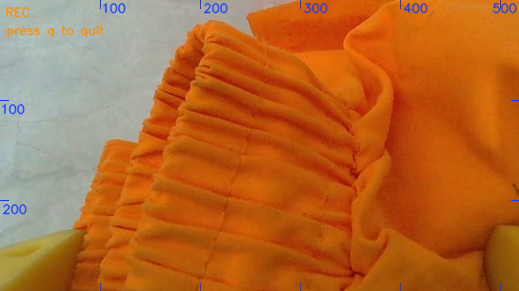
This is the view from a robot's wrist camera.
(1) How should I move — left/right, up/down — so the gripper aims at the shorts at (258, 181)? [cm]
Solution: left by 0.6 cm and up by 2.5 cm
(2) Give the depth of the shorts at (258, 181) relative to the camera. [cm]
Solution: 7.6 cm
